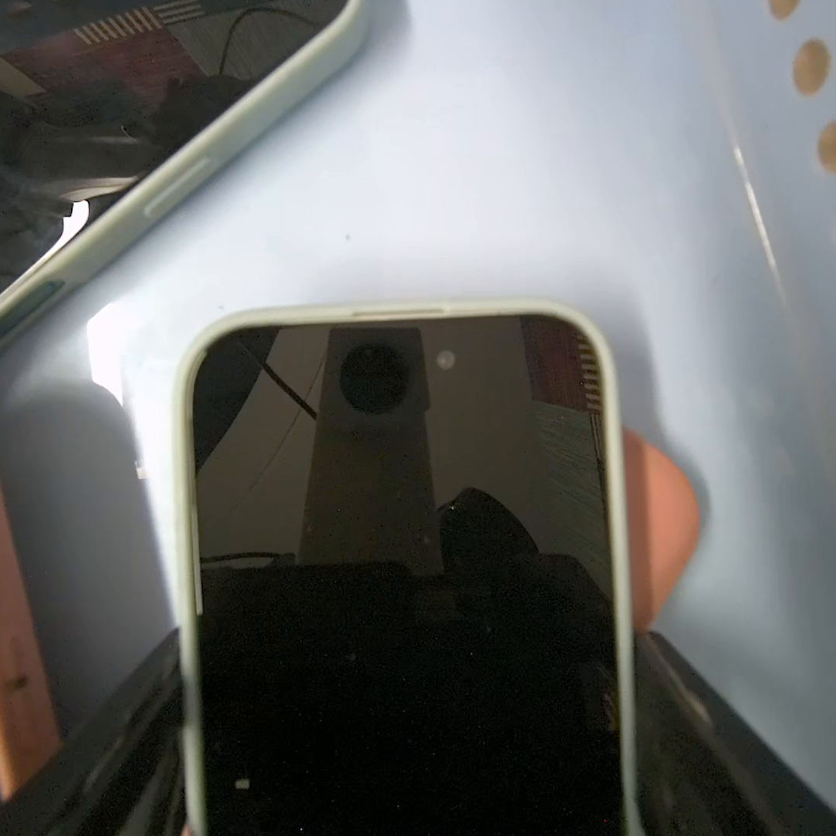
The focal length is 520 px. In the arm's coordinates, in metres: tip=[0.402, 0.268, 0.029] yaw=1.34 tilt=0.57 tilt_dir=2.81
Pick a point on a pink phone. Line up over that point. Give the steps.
Pink phone: at (661, 520)
Where the gripper would land: (419, 644)
Error right in the picture ≈ 0.043 m
Error up in the picture ≈ 0.026 m
Picture right, in the arm's axes = (cos(yaw), sin(yaw)) = (cos(1.34), sin(1.34)) = (0.229, 0.973)
Picture up, in the arm's axes = (-sin(yaw), cos(yaw)) = (-0.973, 0.229)
Move = error right × picture right + error up × picture up = 0.043 × (0.229, 0.973) + 0.026 × (-0.973, 0.229) = (-0.015, 0.048) m
Goal = tip + move = (0.402, 0.268) + (-0.015, 0.048) = (0.387, 0.316) m
Distance to move = √((-0.015)² + 0.048²) = 0.050 m
Lined up already (within 0.02 m)? 0.050 ≥ 0.02, so no
